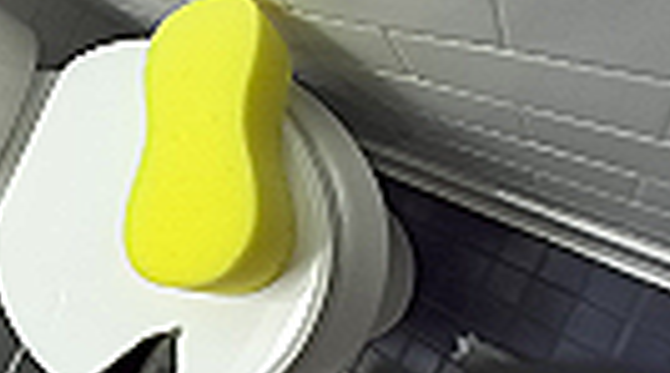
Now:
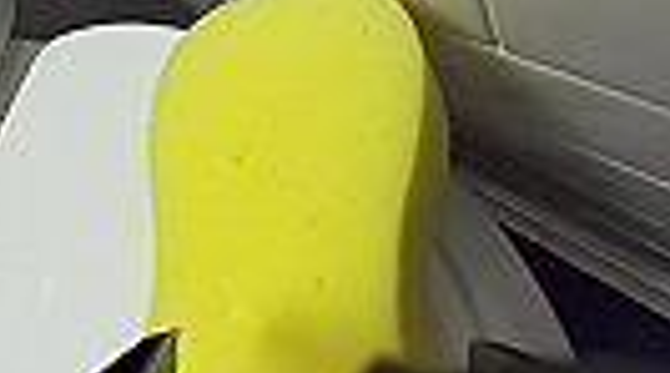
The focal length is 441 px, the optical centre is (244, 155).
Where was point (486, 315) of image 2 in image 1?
[317, 146]
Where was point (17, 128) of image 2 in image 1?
[46, 124]
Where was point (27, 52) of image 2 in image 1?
[43, 83]
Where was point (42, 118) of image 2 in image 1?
[64, 113]
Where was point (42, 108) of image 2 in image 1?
[64, 107]
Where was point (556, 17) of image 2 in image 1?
out of view
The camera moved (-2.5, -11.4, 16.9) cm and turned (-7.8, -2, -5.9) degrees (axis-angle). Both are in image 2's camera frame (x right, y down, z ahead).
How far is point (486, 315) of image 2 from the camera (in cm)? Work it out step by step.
Match in image 1: (317, 146)
Lens distortion: small
With the camera's turn undone = (317, 146) rotated by (7.8, 2, 5.9) degrees = (337, 94)
Disparity in y = 94 - 315 = -221 px
Pixels from centre = 94 - 155 = -61 px
Depth = (focal length × move down - pixels from centre × move ahead) / disparity = (441 × (-11.4) - (-61) × 16.9) / (-221) = (-5027.4 - (-1030.9)) / (-221) = -3996.5 / (-221) = 18.1 cm
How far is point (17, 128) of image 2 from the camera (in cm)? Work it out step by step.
Match in image 1: (46, 124)
Lens distortion: small
With the camera's turn undone = (46, 124) rotated by (7.8, 2, 5.9) degrees = (67, 44)
Disparity in y = 44 - 128 = -84 px
Pixels from centre = 44 - 155 = -111 px
Depth = (focal length × move down - pixels from centre × move ahead) / disparity = (441 × (-11.4) - (-111) × 16.9) / (-84) = (-5027.4 - (-1875.9)) / (-84) = -3151.5 / (-84) = 37.5 cm
